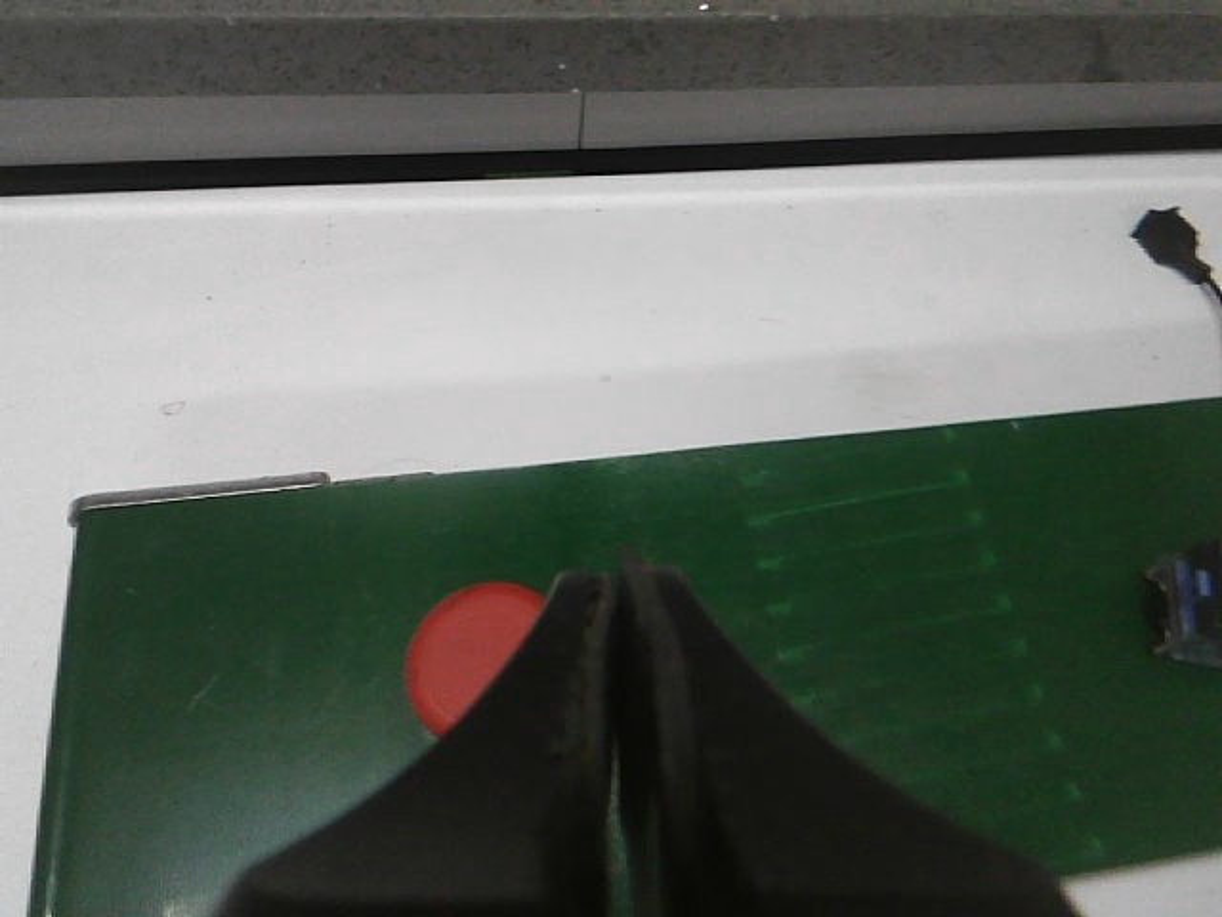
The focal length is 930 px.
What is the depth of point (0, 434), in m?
0.374
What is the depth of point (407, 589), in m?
0.292
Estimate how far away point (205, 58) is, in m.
0.375
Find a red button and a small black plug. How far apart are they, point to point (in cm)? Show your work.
Red button: pixel (464, 640), depth ≈ 26.4 cm
Small black plug: pixel (1165, 234), depth ≈ 46.7 cm
Offset across the image ≈ 35.1 cm
Depth offset = 46.7 - 26.4 = 20.3 cm
Distance = √(offset across the image² + depth offset²) = √(35.1² + 20.3²) = 40.5 cm
